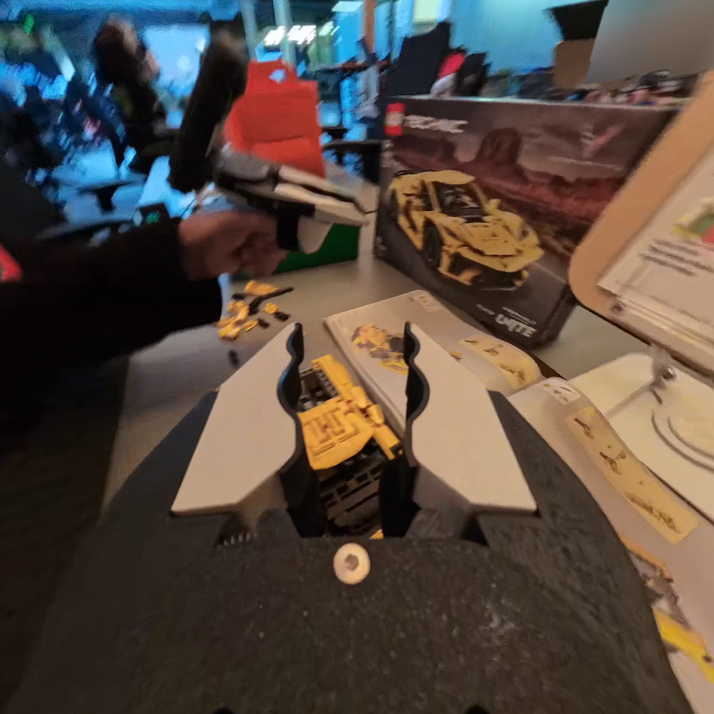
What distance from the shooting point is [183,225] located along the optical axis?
1.007ft

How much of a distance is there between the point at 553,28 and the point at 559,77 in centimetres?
293.1

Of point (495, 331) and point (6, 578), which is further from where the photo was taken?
point (495, 331)

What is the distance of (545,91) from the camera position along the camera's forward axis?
1943 mm

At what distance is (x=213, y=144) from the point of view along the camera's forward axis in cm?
26.6

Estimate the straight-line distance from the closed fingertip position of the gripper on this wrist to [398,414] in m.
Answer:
0.191

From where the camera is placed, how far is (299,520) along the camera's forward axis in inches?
9.04

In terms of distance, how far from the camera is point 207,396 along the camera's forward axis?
9.0 centimetres

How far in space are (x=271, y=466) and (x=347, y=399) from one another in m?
0.217

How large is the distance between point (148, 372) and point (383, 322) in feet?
1.131

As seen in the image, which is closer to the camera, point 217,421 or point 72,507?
point 217,421

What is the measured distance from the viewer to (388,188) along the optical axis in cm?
54.3

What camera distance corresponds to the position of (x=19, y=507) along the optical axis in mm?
265

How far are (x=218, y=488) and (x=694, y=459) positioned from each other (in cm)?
42.8

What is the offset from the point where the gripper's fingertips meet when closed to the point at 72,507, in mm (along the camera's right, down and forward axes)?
(-250, 148, 112)

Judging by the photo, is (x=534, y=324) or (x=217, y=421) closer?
(x=217, y=421)

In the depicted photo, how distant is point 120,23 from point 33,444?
2.553m

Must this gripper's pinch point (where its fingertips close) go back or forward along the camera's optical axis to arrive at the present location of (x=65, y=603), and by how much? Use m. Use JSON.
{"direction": "back", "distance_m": 0.104}

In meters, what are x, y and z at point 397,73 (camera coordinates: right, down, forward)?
(0.169, -1.179, 1.243)

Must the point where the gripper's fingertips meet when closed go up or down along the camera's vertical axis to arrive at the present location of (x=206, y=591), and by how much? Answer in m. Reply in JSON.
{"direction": "down", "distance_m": 0.051}

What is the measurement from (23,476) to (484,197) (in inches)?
23.48

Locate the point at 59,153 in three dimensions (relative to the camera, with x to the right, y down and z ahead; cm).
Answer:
(-317.4, -217.8, 319.8)

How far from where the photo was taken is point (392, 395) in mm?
347

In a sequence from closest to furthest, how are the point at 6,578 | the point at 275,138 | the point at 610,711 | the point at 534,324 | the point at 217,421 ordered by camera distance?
the point at 610,711 < the point at 217,421 < the point at 6,578 < the point at 534,324 < the point at 275,138

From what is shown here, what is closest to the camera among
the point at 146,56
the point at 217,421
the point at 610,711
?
the point at 610,711

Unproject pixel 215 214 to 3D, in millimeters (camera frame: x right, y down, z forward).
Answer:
(-142, -143, 300)

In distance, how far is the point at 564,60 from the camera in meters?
1.447
